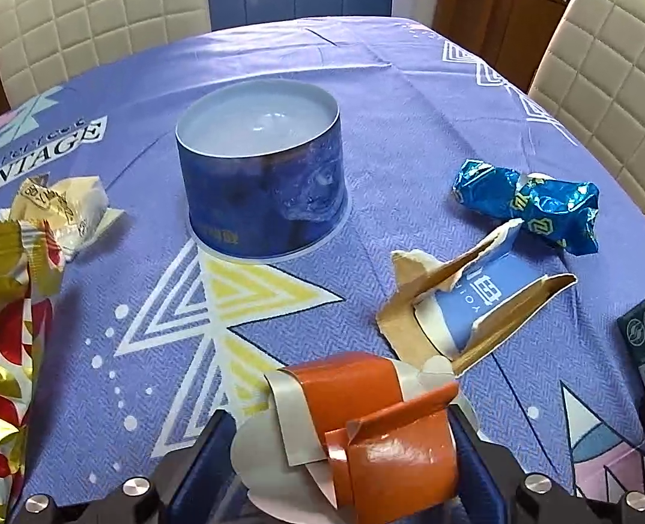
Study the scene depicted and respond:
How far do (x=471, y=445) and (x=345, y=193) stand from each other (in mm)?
130

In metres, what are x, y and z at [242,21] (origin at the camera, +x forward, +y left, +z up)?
(2.378, 0.618, 1.891)

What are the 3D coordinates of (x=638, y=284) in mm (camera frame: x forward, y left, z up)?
(161, -187, -5)

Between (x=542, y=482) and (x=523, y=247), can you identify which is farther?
(x=523, y=247)

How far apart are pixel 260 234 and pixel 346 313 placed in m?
0.049

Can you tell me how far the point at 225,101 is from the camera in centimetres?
16.0

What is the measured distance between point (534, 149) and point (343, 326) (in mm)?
204

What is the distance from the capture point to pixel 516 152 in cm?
22.6

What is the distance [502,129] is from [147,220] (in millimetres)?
249

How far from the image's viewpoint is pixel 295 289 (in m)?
0.154

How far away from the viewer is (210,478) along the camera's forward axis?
0.085 metres

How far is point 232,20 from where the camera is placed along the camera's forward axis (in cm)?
234.3

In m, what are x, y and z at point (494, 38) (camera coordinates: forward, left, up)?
(1.332, -0.754, 1.061)

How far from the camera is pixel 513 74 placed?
1.432 meters

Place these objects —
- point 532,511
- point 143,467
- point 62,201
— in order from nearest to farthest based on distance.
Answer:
point 532,511 < point 143,467 < point 62,201

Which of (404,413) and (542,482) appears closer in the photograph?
(542,482)

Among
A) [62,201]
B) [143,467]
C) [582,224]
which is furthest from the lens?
[62,201]

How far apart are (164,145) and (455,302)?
0.669 ft

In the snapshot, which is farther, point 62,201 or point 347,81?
point 347,81

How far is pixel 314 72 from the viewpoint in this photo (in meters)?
0.290

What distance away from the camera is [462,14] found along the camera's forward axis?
1.436 metres

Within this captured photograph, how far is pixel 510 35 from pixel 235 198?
68.17 inches

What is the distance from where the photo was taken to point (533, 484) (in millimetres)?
63
